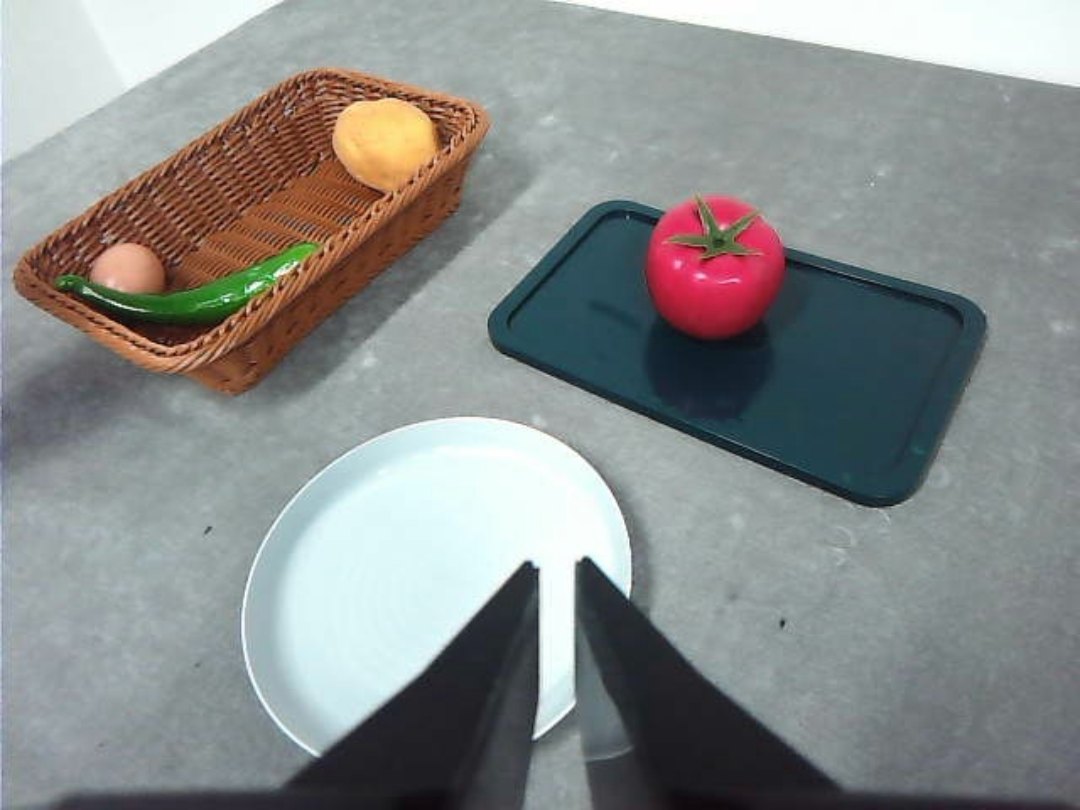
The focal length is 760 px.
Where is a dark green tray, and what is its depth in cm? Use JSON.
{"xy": [837, 392], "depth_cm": 42.5}
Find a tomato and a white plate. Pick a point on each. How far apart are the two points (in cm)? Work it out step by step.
Tomato: pixel (714, 260), depth ≈ 41.6 cm
White plate: pixel (392, 547), depth ≈ 38.8 cm
Difference in the image plane ≈ 22.8 cm
Depth difference = 41.6 - 38.8 = 2.8 cm
Distance = sqrt(difference in the image plane^2 + depth difference^2) = sqrt(22.8^2 + 2.8^2) = 23.0 cm
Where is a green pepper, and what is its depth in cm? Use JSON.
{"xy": [211, 302], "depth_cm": 48.1}
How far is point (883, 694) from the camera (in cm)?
32.4
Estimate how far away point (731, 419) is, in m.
0.420
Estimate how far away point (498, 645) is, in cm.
9.2
